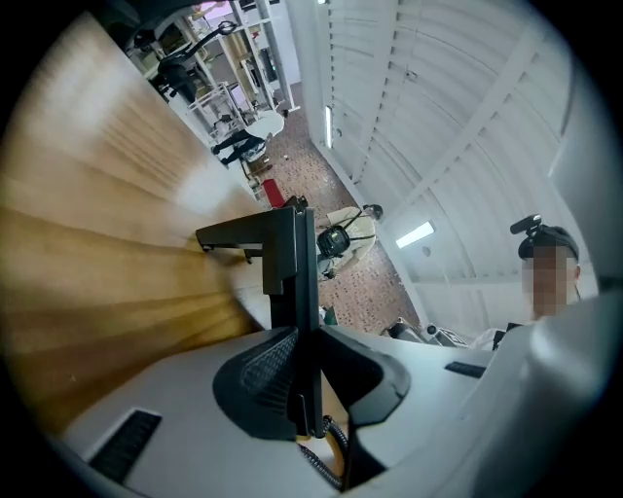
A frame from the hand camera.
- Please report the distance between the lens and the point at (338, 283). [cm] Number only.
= 337.9
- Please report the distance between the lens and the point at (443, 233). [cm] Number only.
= 196.9
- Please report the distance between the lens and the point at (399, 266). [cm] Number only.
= 333.1
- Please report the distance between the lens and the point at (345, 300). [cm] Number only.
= 333.1
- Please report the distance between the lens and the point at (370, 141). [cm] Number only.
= 235.6
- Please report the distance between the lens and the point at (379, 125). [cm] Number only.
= 196.0
